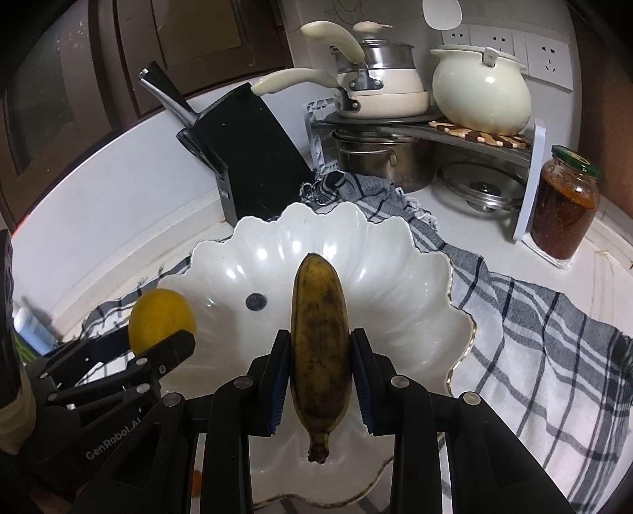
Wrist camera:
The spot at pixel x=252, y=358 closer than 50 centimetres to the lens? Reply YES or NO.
YES
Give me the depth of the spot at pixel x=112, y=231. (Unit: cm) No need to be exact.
I'd say 33 centimetres.
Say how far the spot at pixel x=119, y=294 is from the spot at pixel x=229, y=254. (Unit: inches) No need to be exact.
Roughly 11 inches in a straight line.
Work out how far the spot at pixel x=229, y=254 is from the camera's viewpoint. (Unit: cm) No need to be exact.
Its depth is about 27 centimetres.
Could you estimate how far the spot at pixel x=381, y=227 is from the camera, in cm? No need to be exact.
It's roughly 23 centimetres from the lens.
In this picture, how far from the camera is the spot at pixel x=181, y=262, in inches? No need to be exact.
About 14 inches from the camera.
